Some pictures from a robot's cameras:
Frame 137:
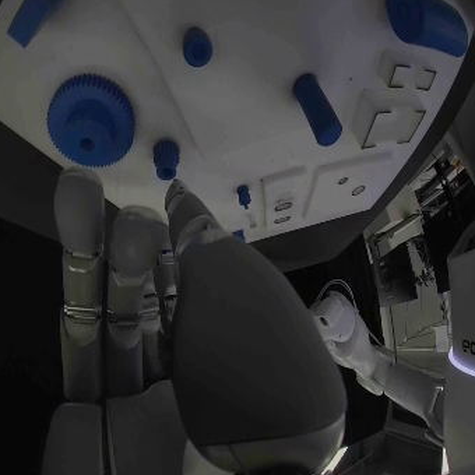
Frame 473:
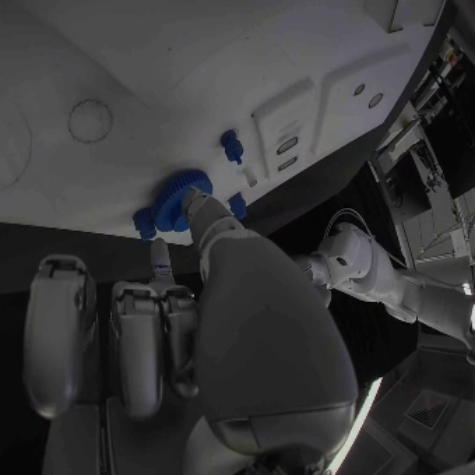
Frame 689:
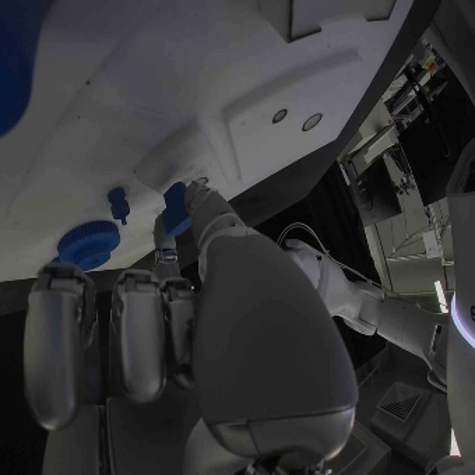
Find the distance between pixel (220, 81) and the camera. 92 millimetres.
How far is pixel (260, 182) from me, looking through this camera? It's roughly 278 millimetres from the lens.
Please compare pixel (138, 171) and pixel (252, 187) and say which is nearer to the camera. Should be pixel (138, 171).
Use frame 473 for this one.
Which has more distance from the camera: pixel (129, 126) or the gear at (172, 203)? The gear at (172, 203) lies farther out.
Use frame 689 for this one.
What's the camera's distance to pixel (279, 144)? That's 185 millimetres.
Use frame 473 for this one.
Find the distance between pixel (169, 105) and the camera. About 91 millimetres.
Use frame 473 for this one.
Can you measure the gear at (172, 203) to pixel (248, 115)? About 82 millimetres.
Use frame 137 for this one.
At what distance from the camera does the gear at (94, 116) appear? The depth is 81 millimetres.
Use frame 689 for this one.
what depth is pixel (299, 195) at It's 558 millimetres away.
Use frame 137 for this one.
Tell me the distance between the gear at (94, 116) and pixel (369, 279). approx 1741 millimetres
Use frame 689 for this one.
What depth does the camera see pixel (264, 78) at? About 105 millimetres from the camera.
